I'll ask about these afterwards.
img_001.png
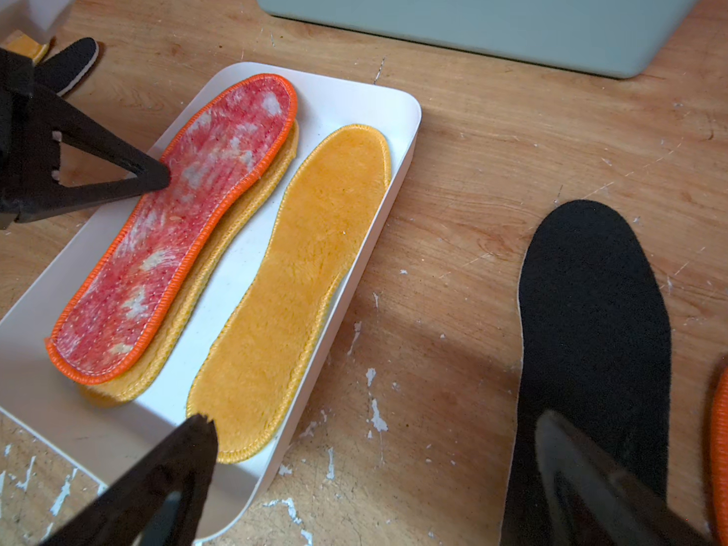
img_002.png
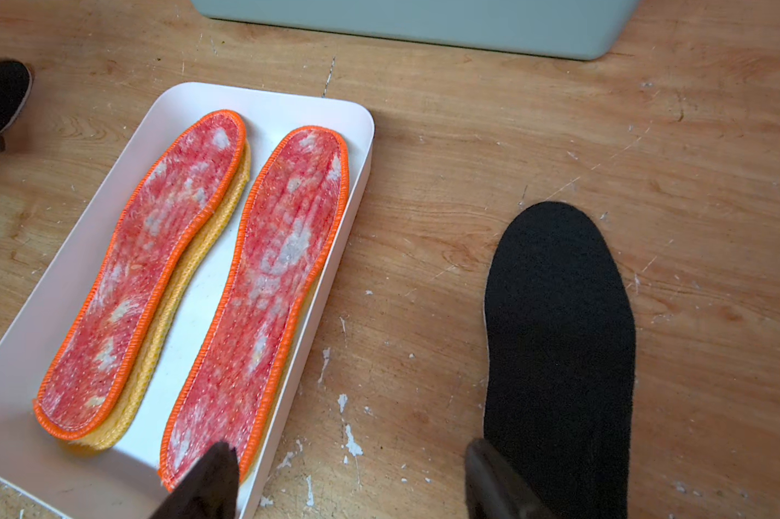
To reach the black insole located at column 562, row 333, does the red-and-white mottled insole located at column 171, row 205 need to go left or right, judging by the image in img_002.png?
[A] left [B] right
[B] right
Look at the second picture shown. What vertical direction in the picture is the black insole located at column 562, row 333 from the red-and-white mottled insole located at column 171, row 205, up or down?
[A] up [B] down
[B] down
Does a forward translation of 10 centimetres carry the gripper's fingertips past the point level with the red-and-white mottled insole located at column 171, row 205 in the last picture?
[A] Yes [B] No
[B] No
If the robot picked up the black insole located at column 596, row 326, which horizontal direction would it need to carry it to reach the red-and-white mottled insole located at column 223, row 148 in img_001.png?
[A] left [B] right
[A] left
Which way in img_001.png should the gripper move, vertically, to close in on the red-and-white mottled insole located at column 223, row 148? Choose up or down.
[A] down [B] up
[B] up
